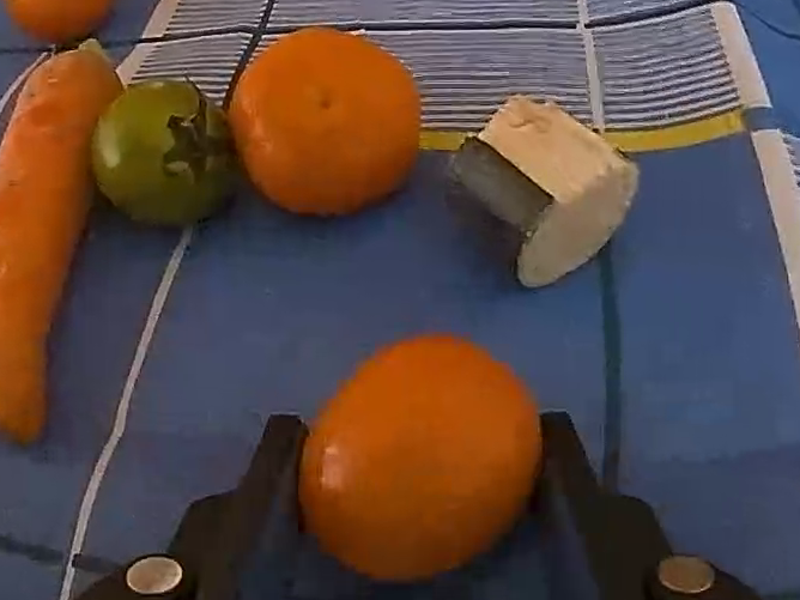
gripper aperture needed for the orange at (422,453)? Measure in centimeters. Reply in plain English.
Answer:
Best guess: 3.2cm.
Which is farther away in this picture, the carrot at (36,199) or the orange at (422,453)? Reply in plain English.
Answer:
The carrot is the farther one.
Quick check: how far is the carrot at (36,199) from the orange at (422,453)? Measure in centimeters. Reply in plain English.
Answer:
Around 10.3cm.
